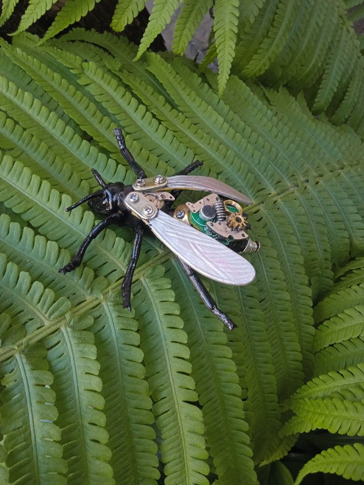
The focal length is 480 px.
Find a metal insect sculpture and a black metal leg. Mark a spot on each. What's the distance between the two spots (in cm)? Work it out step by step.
Metal insect sculpture: pixel (177, 227), depth ≈ 19.2 cm
Black metal leg: pixel (132, 267), depth ≈ 19.4 cm
Gap across the image ≈ 2.4 cm
Depth gap = 19.4 − 19.2 = 0.2 cm
Total distance = √(gap across the image² + depth gap²) = √(2.4² + 0.2²) = 2.4 cm
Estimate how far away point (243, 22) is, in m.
0.250
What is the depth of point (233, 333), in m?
0.216
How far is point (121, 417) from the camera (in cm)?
18.8
